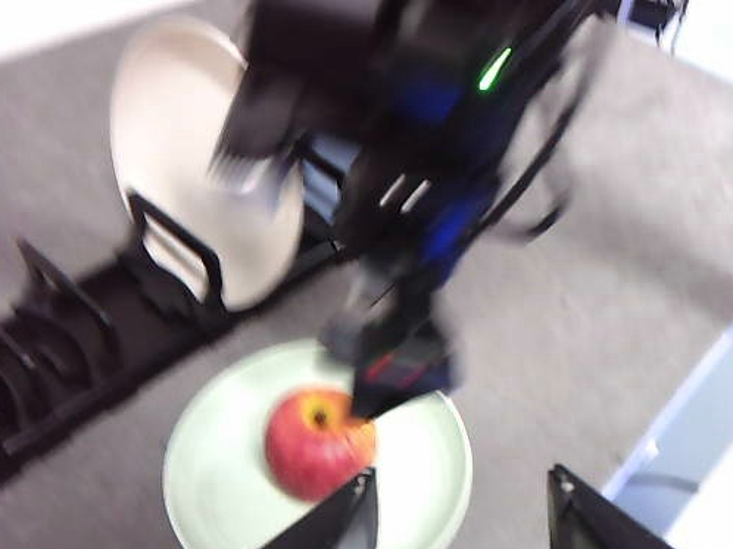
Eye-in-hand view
Input: whats the distance to the apple near [317, 445] from the gripper fingers
Output: About 31.7 cm.
